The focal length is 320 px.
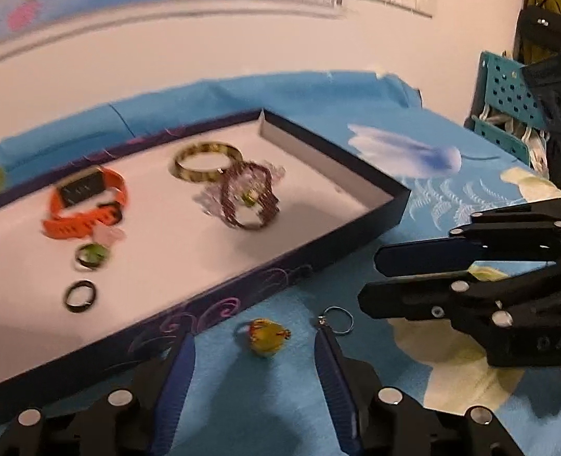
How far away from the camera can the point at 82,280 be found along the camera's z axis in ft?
0.539

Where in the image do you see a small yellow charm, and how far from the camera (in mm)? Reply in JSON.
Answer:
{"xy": [265, 335], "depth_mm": 147}

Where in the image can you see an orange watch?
[84,208]

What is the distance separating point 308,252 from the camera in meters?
0.170

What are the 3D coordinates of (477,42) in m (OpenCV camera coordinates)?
(0.568, -0.536, 0.668)

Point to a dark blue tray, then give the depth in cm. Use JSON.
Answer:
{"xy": [354, 236], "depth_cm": 19.6}

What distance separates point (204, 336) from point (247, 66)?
1.183ft

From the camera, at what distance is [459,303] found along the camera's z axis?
107 millimetres

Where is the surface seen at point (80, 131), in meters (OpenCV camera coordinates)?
(-0.212, -0.110, 0.285)

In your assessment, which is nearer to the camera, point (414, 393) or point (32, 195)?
point (414, 393)

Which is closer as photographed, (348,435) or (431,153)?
(348,435)

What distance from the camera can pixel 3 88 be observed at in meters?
0.216

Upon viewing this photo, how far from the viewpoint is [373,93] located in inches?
20.32

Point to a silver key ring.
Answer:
(337,321)

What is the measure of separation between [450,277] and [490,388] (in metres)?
0.083

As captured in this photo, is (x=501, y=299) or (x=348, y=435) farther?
(x=501, y=299)

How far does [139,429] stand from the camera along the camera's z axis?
60 mm

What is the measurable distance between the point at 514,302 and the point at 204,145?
0.918ft

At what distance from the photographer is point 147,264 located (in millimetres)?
184

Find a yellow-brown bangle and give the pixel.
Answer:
(206, 158)

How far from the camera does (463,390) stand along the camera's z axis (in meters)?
0.135

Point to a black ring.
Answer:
[80,294]

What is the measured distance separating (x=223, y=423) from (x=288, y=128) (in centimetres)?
26.4
